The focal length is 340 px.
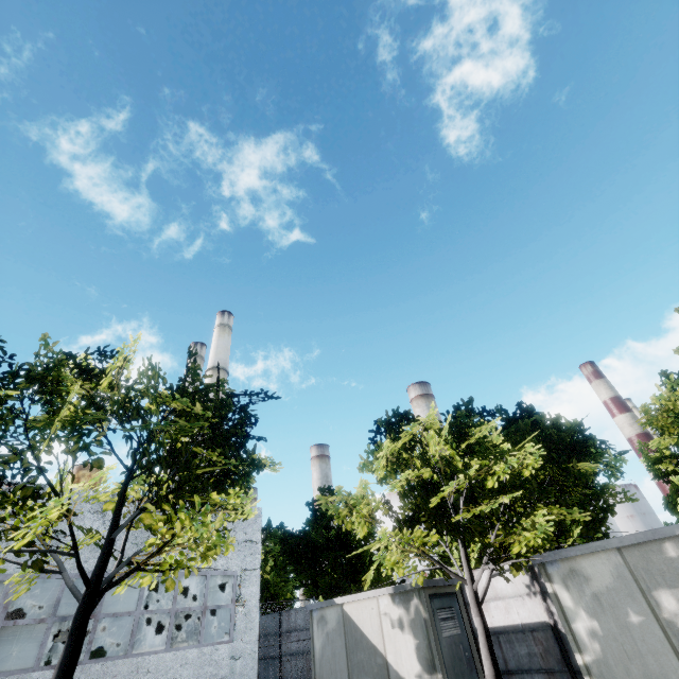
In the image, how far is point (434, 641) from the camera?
9.51m

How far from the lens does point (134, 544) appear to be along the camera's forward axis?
44.5 ft

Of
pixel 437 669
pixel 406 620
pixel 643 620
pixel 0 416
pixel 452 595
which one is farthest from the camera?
pixel 452 595

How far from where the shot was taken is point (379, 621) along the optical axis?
35.7 ft

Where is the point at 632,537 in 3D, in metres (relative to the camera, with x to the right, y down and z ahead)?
(6.37, 4.30, 7.38)

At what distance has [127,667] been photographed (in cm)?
1163

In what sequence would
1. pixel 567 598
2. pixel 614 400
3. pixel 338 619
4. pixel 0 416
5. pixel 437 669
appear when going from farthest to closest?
pixel 614 400, pixel 338 619, pixel 437 669, pixel 567 598, pixel 0 416

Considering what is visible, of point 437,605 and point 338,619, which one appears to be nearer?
point 437,605

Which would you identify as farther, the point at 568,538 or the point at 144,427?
the point at 568,538

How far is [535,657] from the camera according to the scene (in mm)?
10664

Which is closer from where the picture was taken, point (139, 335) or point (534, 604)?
point (139, 335)

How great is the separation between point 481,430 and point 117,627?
3237 cm

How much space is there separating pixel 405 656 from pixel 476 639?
3.79m

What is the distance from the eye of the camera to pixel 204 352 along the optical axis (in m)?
44.2

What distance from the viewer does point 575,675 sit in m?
9.85

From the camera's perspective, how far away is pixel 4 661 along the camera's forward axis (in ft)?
35.0

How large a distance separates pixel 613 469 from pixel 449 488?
1025 cm

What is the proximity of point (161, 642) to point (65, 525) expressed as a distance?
13.3m

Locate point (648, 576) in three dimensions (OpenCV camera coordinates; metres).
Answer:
(6.42, 4.92, 7.05)

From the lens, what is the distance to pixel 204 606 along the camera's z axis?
14.1m

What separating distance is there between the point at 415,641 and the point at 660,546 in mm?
6904

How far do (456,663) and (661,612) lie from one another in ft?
18.7

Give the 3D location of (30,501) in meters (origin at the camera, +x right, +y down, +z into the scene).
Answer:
(-7.48, 3.91, 8.21)
